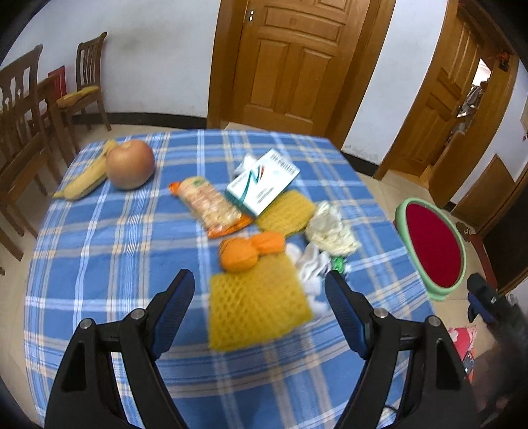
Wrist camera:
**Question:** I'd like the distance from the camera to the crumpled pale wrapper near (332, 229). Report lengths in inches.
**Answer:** Approx. 8.1 inches

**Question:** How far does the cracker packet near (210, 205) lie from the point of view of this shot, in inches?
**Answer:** Approx. 8.8 inches

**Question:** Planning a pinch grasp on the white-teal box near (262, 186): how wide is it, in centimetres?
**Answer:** Approx. 5.1 centimetres

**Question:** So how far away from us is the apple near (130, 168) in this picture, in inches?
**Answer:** Approx. 8.2 inches

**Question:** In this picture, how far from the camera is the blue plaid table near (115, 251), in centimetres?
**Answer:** Approx. 18.2 centimetres

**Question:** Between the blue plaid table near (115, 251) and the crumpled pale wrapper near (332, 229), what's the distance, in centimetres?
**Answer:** Approx. 23.9 centimetres

